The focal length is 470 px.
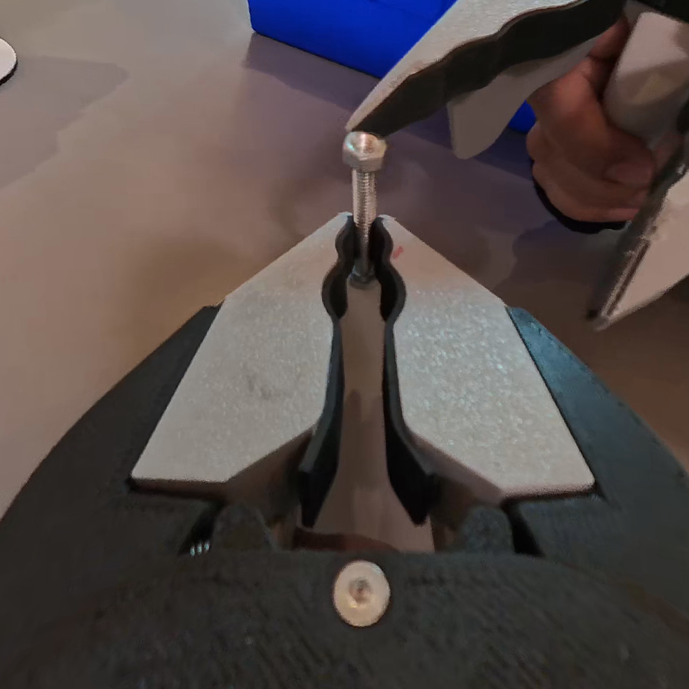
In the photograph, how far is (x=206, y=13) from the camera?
308mm

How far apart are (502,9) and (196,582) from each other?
140mm

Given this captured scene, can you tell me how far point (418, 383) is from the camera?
0.265 feet

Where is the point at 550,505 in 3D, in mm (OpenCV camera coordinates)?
(27, 20, 66)

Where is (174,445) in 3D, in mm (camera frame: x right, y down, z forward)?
(-24, 13, 74)

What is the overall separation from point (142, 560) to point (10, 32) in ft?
1.167

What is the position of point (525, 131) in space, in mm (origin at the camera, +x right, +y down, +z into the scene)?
(120, -142, 286)

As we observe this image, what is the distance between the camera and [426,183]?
0.257 metres

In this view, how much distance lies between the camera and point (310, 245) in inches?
4.44

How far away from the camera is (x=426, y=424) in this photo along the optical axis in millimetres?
75

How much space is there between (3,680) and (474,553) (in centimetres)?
4.8

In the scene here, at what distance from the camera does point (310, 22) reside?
0.916 feet

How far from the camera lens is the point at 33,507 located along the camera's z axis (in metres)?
0.068

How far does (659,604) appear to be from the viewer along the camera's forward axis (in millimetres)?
57

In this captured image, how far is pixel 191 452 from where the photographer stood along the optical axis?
7.3 cm
